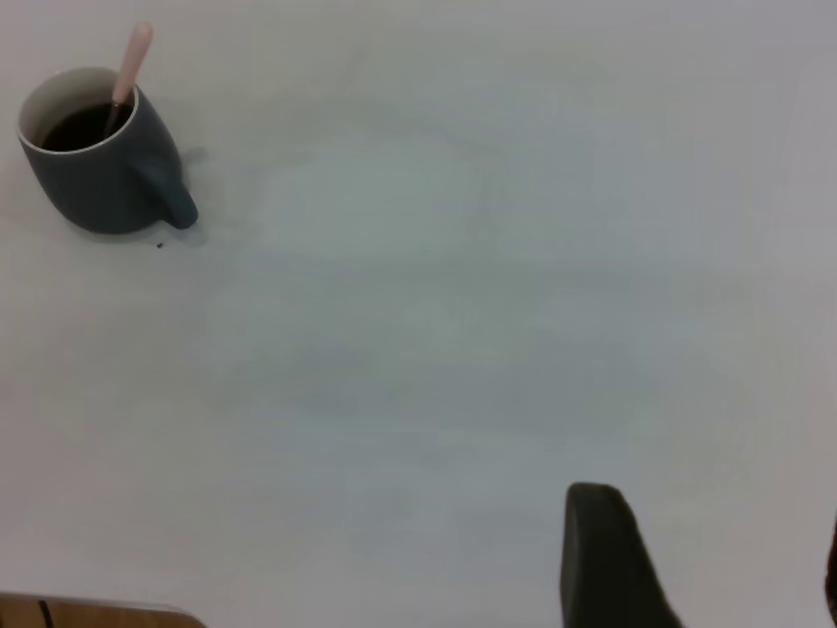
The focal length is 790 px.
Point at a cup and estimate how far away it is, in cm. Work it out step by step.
Pixel: (98, 170)
Endpoints: (43, 190), (165, 129)
Size in pixels = √((165 − 43)² + (190 − 129)²) = 136 px
Actual size ≈ 9.3 cm
Depth = focal length × actual size ÷ size in pixels = 790 × 9.3 ÷ 136 = 54.0 cm
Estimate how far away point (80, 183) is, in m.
0.543
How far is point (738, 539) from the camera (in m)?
0.471
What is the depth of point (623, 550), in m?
0.101
